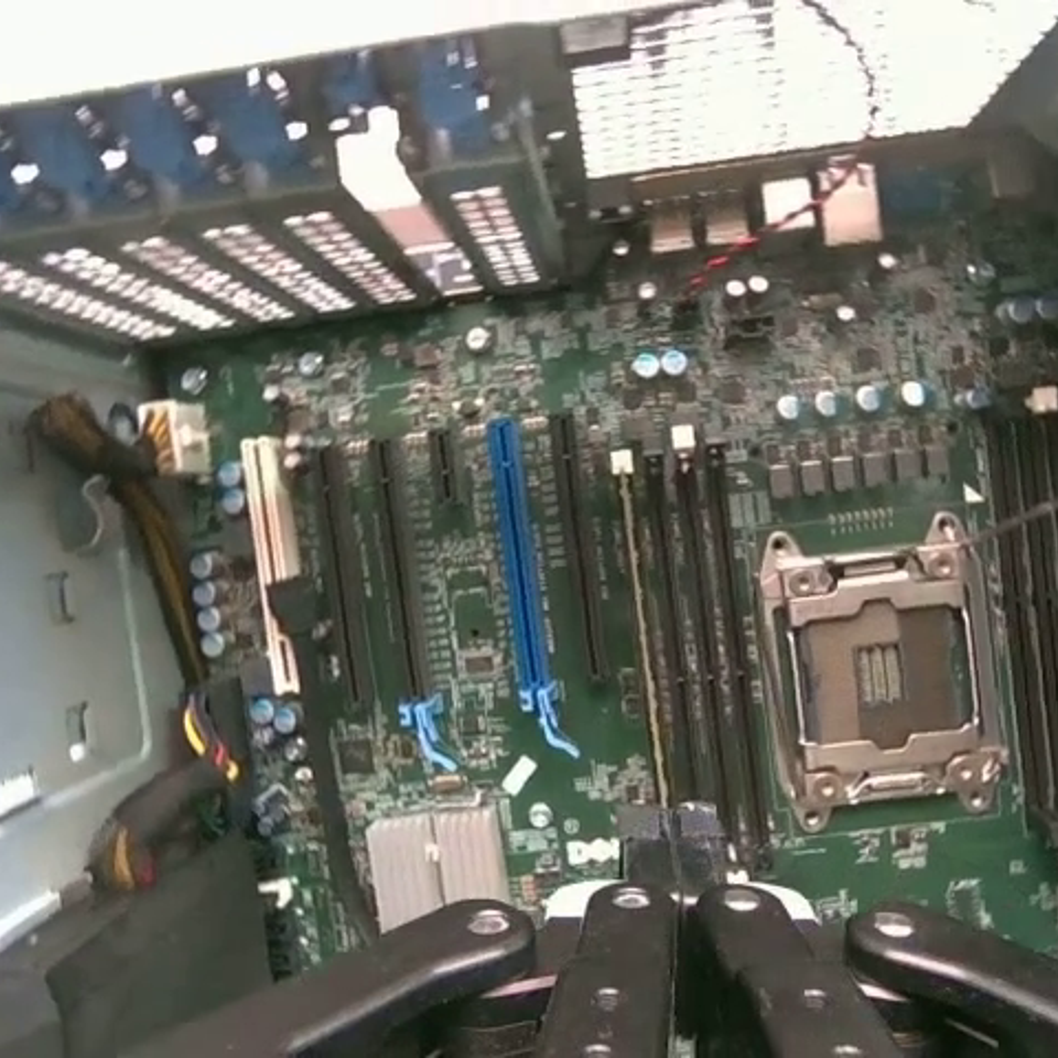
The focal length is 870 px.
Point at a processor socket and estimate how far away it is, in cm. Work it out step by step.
Pixel: (882, 684)
Opposite edges: (866, 553), (893, 798)
Span in pixels = sqrt((893 - 866)^2 + (798 - 553)^2) = 246 px
Actual span ≈ 8.3 cm
Depth = focal length * actual span / span in pixels = 870 * 8.3 / 246 = 29.4 cm
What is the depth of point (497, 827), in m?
0.299
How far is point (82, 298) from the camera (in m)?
0.238
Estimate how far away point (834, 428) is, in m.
0.293
